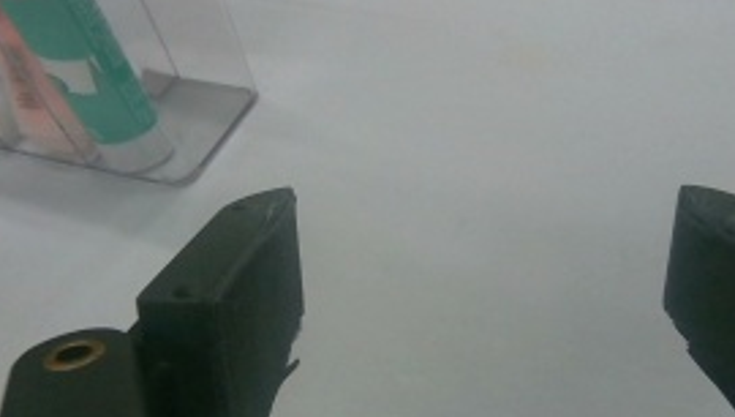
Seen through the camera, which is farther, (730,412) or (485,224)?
(485,224)

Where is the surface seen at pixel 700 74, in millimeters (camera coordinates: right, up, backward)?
(139, 56, -232)

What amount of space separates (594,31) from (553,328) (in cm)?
15.7

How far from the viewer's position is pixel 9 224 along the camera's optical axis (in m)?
0.229

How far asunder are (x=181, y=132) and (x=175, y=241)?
4.0cm

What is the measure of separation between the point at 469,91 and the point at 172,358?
0.196 meters

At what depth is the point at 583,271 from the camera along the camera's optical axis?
0.178m

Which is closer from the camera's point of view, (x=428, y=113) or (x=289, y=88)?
(x=428, y=113)

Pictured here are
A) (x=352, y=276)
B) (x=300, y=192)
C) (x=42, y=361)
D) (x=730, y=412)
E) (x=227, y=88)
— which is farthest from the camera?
(x=227, y=88)

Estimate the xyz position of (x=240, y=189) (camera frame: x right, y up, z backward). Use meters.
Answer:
(-0.045, 0.007, -0.225)

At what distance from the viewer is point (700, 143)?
0.680 ft

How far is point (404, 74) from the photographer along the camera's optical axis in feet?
0.845

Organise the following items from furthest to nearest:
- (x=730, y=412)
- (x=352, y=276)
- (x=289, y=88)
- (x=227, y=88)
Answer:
(x=289, y=88), (x=227, y=88), (x=352, y=276), (x=730, y=412)

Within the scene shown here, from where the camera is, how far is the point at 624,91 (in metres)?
0.232

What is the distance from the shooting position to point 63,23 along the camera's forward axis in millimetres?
183

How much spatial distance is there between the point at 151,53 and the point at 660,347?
181mm

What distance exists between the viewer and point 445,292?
0.181m

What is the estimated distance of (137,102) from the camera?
0.678 feet

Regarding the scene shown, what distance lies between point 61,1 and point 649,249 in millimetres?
188

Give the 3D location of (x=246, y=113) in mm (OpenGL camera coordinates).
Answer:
(-49, 39, -254)

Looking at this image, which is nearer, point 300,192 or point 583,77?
point 300,192

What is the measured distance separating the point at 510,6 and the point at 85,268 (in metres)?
0.213

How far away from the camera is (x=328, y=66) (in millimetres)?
269
